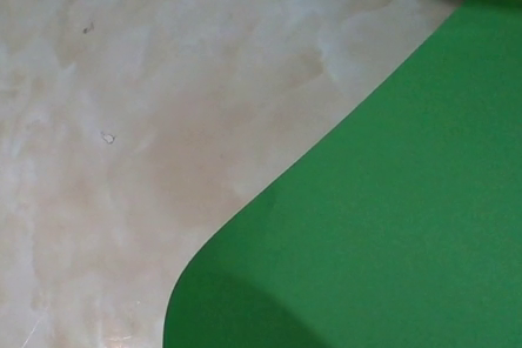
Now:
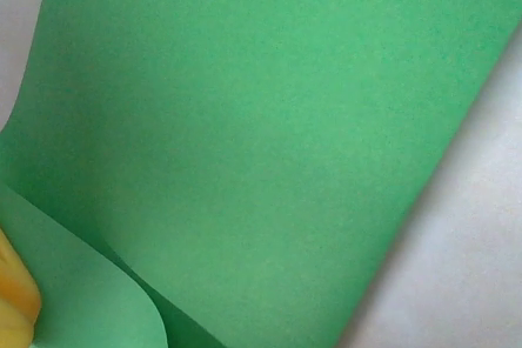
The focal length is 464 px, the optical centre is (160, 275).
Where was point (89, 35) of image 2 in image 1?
[473, 79]
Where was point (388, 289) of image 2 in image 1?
out of view
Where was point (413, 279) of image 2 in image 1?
out of view
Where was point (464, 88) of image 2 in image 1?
out of view
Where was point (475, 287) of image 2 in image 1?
out of view
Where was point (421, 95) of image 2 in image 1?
out of view
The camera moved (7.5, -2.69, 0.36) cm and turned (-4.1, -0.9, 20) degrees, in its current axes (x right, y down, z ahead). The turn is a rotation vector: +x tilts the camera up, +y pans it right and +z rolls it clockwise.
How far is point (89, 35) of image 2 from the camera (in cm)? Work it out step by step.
Same point in image 1: (473, 79)
Lens distortion: small
Corrected for the turn = (473, 79) rotated by (4.1, 0.9, -20) degrees = (400, -66)
Shift in x = 400 − 89 = 311 px
Pixels from centre = 400 − 160 = 240 px
Depth = (focal length × move right − pixels from centre × move ahead) ÷ shift = (464 × 7.5 − 240 × 0.36) ÷ 311 = (3480 − 86.4) ÷ 311 = 3393.6 ÷ 311 = 10.9 cm
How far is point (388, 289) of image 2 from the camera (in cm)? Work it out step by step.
Same point in image 1: out of view, so can't triangulate
Depth by eye ≈ 7.4 cm
